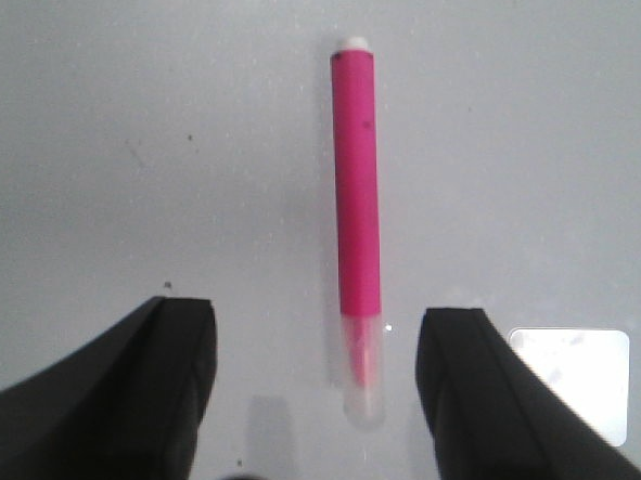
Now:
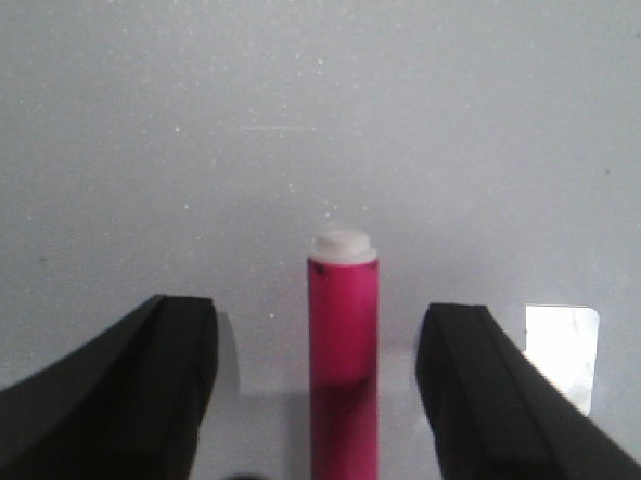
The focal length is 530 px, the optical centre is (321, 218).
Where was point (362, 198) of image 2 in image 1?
[364, 36]
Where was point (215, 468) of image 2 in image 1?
[276, 212]
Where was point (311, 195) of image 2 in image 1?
[332, 35]
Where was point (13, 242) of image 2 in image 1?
[153, 70]
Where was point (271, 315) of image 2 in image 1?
[309, 112]
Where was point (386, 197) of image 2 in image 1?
[379, 34]
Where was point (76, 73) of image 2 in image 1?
out of view
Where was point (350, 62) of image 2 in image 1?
out of view
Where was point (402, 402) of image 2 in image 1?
[394, 166]
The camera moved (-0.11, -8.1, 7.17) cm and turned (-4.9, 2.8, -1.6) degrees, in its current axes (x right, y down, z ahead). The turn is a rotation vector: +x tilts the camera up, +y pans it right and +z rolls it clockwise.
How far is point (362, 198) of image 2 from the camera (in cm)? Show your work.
Same point in image 1: (364, 36)
Lens distortion: small
With the camera's turn undone = (364, 36) rotated by (4.9, -2.8, 1.6) degrees = (345, -15)
Parallax in y = -15 − 198 = -213 px
Pixels from centre = -15 − 218 = -233 px
Depth = (focal length × move down − pixels from centre × move ahead) ÷ parallax = (530 × (-8.1) − (-233) × 7.17) ÷ (-213) = (-4293 − (-1670.61)) ÷ (-213) = -2622.39 ÷ (-213) = 12.3 cm
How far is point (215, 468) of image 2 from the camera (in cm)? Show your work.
Same point in image 1: (276, 212)
Lens distortion: small
With the camera's turn undone = (276, 212) rotated by (4.9, -2.8, 1.6) degrees = (250, 165)
Parallax in y = 165 − 468 = -303 px
Pixels from centre = 165 − 218 = -53 px
Depth = (focal length × move down − pixels from centre × move ahead) ÷ parallax = (530 × (-8.1) − (-53) × 7.17) ÷ (-303) = (-4293 − (-380.01)) ÷ (-303) = -3912.99 ÷ (-303) = 12.9 cm
